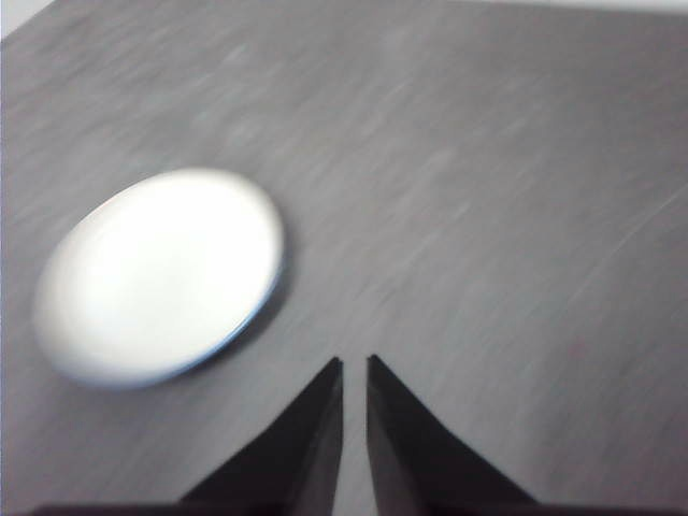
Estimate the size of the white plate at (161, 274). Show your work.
Actual span ~ 25.2 cm
Edge pixels: (49, 358), (269, 197)
Apparent span = sqrt((269 - 49)**2 + (358 - 197)**2) = 273 px
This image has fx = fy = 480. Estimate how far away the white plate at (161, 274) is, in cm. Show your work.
Depth = focal length * actual span / apparent span = 480 * 25.2 / 273 = 44.3 cm
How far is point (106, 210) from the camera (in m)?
0.496
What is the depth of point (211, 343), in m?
0.408
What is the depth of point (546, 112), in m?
0.562
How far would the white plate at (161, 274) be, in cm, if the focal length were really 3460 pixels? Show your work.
Depth = focal length * actual span / apparent span = 3460 * 25.2 / 273 = 319.4 cm
